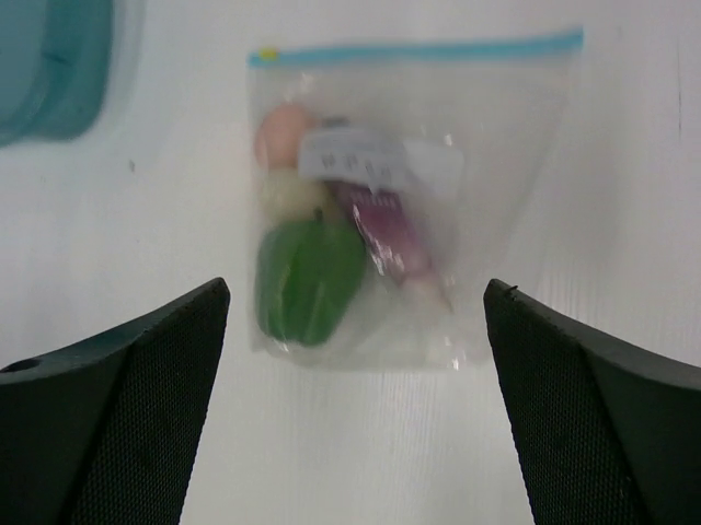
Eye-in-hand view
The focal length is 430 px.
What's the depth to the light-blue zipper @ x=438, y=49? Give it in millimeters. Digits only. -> 327
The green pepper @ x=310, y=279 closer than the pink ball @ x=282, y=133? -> yep
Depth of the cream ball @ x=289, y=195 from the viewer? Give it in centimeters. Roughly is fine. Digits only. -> 33
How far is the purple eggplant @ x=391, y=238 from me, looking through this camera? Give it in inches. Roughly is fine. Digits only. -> 13
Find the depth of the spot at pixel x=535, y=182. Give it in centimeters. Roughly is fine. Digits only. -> 31
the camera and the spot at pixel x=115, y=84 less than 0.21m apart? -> nope
